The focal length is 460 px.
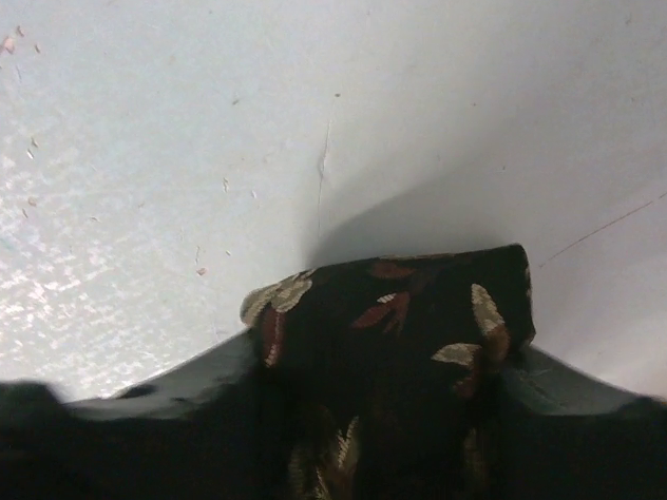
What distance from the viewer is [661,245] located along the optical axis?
0.138m

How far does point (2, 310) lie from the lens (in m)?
0.158

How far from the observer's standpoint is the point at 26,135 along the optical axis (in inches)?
5.06

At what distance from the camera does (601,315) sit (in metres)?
0.152

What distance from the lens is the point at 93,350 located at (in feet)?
0.545

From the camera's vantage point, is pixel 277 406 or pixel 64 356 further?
pixel 64 356

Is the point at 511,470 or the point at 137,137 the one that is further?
the point at 137,137

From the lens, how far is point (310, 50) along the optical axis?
11.5cm

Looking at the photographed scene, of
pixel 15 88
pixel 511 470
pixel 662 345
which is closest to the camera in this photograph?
pixel 511 470

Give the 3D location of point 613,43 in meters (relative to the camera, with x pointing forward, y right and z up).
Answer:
(0.110, 0.072, 0.053)

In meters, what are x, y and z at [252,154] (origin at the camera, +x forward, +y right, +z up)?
(0.129, -0.022, 0.026)

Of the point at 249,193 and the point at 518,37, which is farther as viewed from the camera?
the point at 249,193

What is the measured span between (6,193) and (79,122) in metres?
0.033

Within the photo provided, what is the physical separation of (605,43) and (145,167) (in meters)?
0.128

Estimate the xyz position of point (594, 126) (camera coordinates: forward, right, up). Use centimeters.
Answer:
(12.0, 7.3, 3.5)

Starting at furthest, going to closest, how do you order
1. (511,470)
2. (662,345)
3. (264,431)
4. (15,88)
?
(662,345), (15,88), (264,431), (511,470)

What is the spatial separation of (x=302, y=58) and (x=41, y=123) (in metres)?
0.072

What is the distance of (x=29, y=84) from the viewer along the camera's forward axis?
0.400 feet

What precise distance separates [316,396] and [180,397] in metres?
0.035

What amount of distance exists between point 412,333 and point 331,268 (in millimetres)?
31

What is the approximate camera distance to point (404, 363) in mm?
97

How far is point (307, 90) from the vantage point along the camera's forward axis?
0.120 metres
